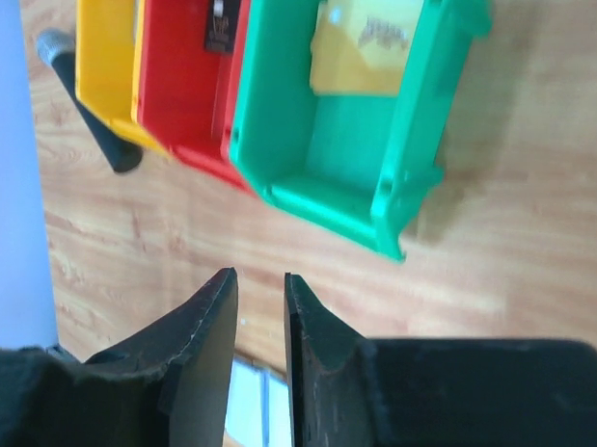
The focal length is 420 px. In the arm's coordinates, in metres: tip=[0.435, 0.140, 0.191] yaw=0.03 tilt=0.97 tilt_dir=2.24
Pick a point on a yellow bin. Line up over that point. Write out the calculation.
Yellow bin: at (107, 34)
Where the gripper would land: (437, 224)
Gap right in the image ≈ -0.319 m
Gap up in the image ≈ 0.174 m
Image right, in the arm's axes = (cos(yaw), sin(yaw)) = (cos(0.03), sin(0.03)) = (1.000, 0.030)
Image up, in the arm's axes = (-sin(yaw), cos(yaw)) = (-0.030, 1.000)
Move = gap right * image right + gap up * image up = -0.319 * (1.000, 0.030) + 0.174 * (-0.030, 1.000) = (-0.324, 0.164) m
Goal = tip + move = (0.435, 0.140) + (-0.324, 0.164) = (0.111, 0.304) m
Length of the move = sqrt((-0.324)^2 + 0.164^2) = 0.363 m
Lined up before the move (within 0.02 m)? 0.363 >= 0.02, so no
